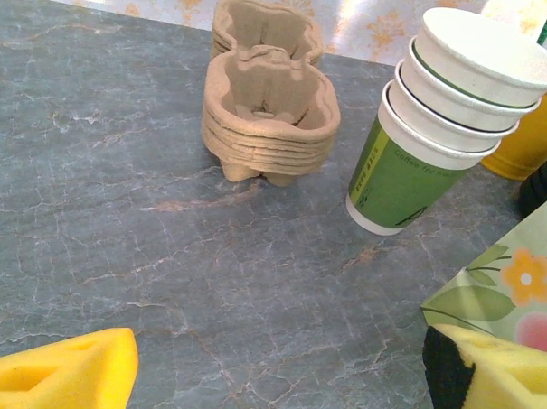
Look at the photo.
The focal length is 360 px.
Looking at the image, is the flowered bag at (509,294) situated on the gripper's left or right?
right
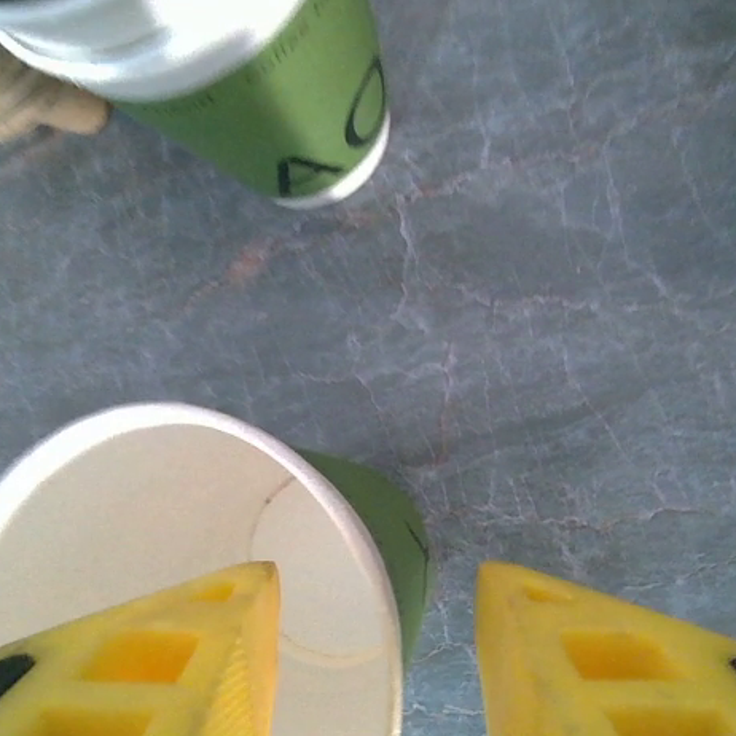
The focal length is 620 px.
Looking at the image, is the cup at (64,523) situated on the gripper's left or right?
left
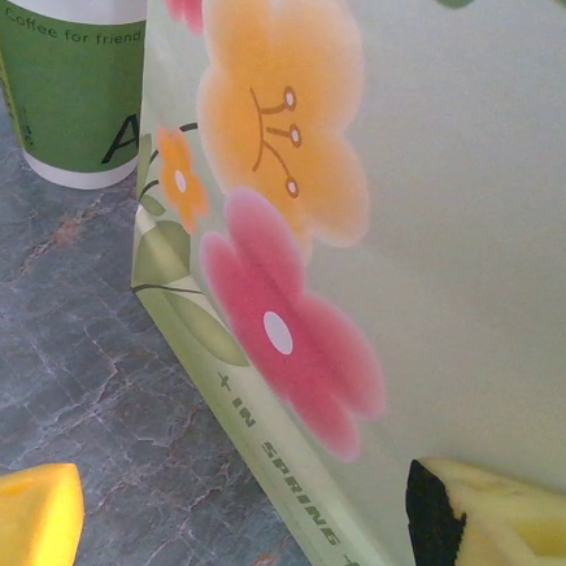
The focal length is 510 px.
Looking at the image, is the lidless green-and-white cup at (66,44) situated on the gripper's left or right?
left
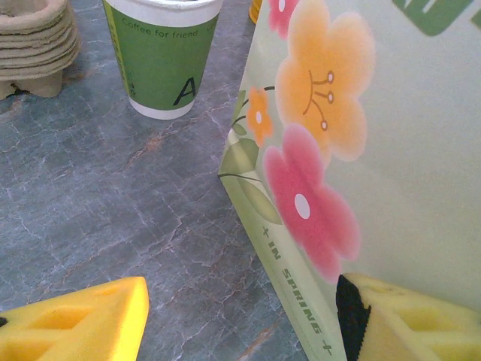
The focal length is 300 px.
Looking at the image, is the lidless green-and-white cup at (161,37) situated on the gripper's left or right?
left
